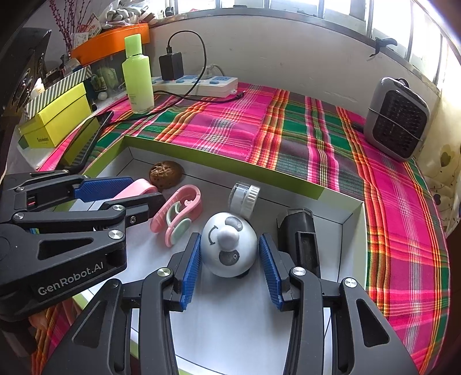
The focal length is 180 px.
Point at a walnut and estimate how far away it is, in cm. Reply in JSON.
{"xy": [166, 174], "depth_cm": 14.2}
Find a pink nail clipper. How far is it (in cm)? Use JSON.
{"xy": [178, 215], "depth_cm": 12.1}
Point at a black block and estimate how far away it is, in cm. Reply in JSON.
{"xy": [299, 233], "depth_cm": 10.6}
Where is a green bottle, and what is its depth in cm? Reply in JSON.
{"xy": [138, 76], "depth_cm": 22.1}
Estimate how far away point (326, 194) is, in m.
0.120
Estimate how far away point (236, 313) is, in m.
0.096
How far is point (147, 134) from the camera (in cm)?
22.2
